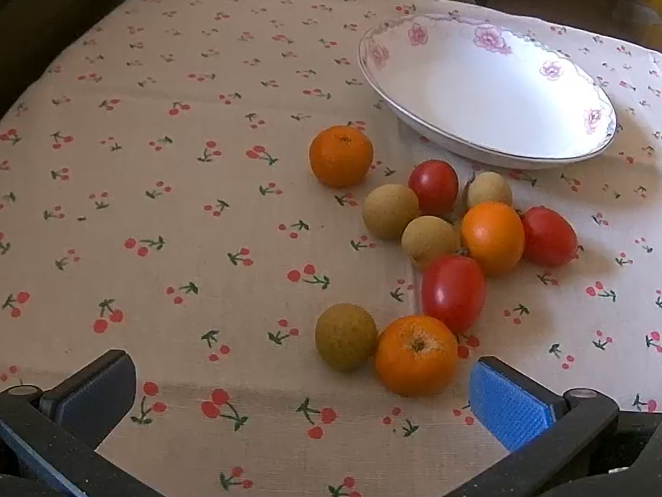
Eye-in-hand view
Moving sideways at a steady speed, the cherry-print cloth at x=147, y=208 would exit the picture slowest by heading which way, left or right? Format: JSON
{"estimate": "right"}
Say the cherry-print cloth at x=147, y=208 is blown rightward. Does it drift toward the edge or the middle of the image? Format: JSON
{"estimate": "the middle"}
